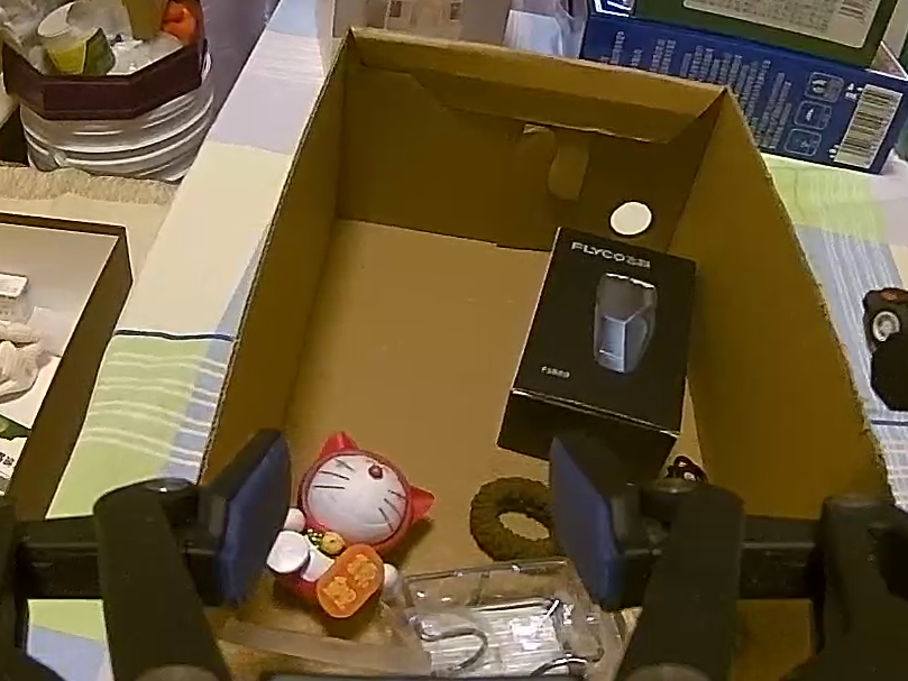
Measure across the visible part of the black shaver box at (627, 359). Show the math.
Actual span ≈ 7.6 cm
Edge pixels: (528, 335), (685, 374)
Span in the image = √((685 - 528)² + (374 - 335)²) = 162 px
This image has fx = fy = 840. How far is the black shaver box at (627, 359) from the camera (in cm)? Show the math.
Depth = focal length · actual span / span in the image = 840 · 7.6 / 162 = 39.4 cm
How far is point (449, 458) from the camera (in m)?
0.375
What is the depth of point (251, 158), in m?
0.530
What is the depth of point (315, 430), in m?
0.378
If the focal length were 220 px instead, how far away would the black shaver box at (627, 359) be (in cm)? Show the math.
Depth = focal length · actual span / span in the image = 220 · 7.6 / 162 = 10.3 cm
